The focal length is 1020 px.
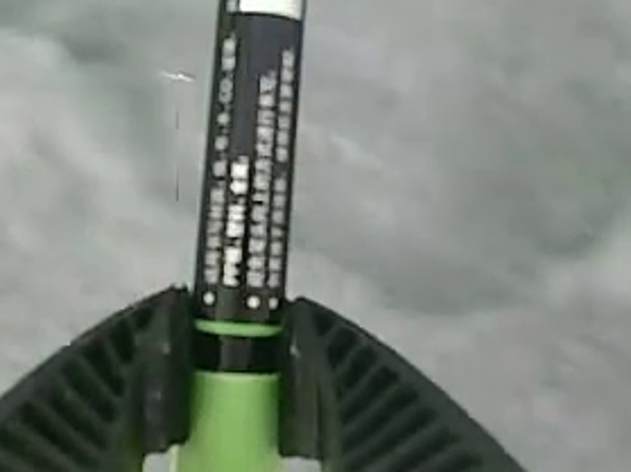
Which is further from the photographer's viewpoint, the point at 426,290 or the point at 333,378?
the point at 426,290

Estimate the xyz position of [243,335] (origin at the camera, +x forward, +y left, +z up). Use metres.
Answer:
(0.131, 0.009, -0.013)

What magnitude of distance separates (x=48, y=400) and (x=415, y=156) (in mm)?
117

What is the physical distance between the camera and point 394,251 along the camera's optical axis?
21.5 cm

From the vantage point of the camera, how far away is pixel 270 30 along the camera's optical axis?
0.13 m

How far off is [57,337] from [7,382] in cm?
1.4

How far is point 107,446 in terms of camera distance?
0.347 ft

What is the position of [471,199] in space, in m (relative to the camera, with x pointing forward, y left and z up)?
(0.214, -0.033, 0.008)

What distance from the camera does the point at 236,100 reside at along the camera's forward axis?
0.13m

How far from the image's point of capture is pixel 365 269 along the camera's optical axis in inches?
8.48

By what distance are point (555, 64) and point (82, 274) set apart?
107 mm

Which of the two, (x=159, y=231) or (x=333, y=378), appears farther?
(x=159, y=231)

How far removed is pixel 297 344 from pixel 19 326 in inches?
4.19

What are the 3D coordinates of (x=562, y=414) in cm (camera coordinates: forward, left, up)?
(22.5, -5.3, -3.9)

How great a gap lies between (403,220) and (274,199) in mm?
85

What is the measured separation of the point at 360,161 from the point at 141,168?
4.5cm

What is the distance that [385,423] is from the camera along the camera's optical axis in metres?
0.11

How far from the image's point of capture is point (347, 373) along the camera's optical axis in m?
0.12

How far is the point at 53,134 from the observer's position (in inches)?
8.07

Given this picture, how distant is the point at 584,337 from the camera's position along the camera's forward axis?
22.2cm
